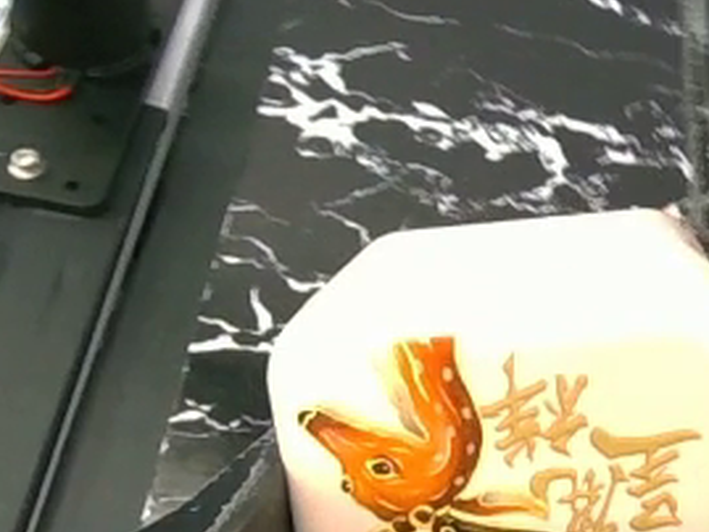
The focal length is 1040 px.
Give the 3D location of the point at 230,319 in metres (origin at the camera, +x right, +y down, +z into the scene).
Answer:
(-0.052, 0.024, 0.470)

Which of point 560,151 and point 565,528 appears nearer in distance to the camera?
point 565,528

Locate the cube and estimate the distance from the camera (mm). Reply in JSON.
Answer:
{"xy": [523, 470], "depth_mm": 116}

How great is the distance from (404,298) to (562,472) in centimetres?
2.7

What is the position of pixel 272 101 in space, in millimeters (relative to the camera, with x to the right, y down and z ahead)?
(-39, -82, 542)

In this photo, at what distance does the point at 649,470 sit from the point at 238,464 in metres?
0.051

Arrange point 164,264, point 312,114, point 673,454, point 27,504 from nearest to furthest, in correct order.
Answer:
point 673,454, point 27,504, point 164,264, point 312,114

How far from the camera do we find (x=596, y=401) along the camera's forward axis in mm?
113

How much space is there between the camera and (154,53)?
535 mm

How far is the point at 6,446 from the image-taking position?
428mm

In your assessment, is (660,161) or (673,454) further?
(660,161)

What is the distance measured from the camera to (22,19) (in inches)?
19.81

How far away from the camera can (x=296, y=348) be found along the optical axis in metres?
0.121

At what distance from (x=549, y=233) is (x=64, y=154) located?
404 millimetres

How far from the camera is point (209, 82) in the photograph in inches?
21.55

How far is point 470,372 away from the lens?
11.6cm

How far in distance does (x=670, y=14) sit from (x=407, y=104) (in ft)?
0.619

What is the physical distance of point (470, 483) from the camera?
117 millimetres
